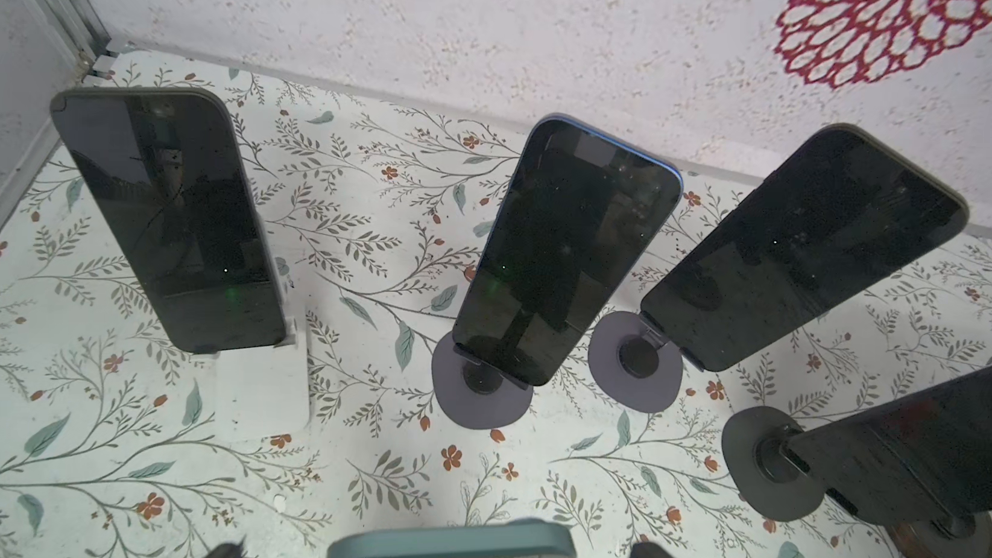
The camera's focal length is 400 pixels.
More than 40mm wide: is that true of the glossy black phone at x=151, y=145? (Y/N)
Answer:
Y
What distance separates the glossy black phone at x=151, y=145 from the camera in mm?
Answer:
187
